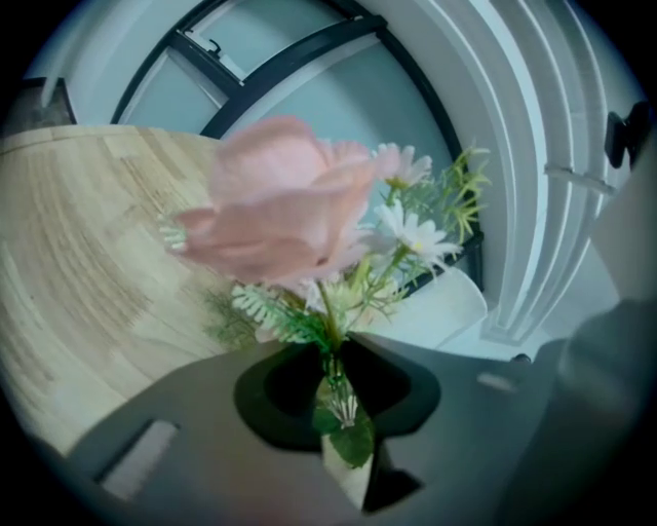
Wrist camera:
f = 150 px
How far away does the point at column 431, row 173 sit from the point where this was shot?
It's 32.7 inches away.

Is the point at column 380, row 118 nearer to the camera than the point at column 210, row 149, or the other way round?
The point at column 210, row 149 is nearer the lens.

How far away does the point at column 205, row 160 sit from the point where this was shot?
Roughly 10.0 inches.

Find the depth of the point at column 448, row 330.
5.8 inches.

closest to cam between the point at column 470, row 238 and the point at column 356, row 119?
The point at column 356, row 119, it seems.

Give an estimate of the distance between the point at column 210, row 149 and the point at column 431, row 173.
Estimated: 45.1 inches.

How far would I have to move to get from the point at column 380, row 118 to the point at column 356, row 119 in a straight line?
Around 5.4 inches, point to point.

